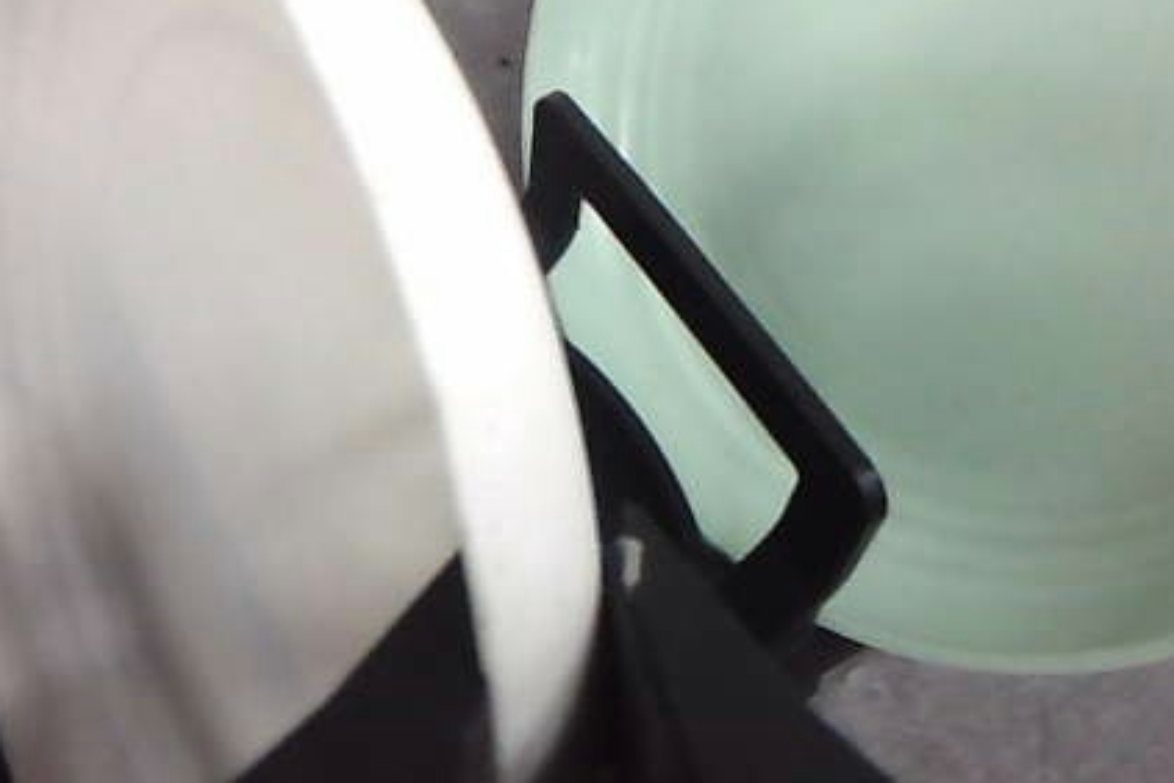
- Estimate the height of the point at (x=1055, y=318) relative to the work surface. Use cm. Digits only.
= 6.8
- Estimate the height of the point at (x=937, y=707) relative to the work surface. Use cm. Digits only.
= 0.0
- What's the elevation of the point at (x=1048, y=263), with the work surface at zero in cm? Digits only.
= 7.3
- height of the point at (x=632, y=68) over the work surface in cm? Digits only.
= 5.7
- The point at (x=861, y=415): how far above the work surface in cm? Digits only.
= 3.8
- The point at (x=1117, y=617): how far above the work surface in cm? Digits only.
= 5.8
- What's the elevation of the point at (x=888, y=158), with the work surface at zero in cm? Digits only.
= 6.6
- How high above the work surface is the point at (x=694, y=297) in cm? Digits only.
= 7.5
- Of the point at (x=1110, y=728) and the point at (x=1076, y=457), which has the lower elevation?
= point at (x=1110, y=728)
